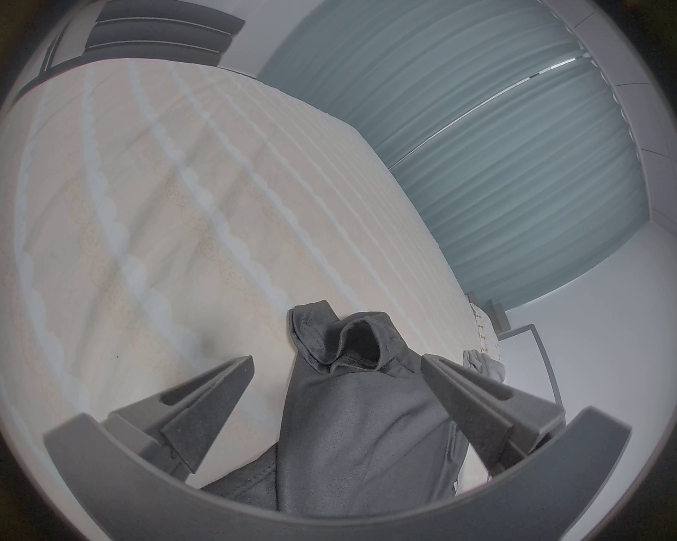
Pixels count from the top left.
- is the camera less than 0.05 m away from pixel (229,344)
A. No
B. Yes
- A.
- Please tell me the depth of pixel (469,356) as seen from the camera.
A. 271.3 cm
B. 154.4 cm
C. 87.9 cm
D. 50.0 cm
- D.
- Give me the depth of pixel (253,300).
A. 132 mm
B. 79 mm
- A.
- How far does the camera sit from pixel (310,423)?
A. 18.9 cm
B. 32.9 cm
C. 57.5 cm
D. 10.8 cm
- D.
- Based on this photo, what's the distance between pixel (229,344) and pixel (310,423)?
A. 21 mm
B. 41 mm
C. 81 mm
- C.
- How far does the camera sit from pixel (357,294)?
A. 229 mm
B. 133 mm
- A.
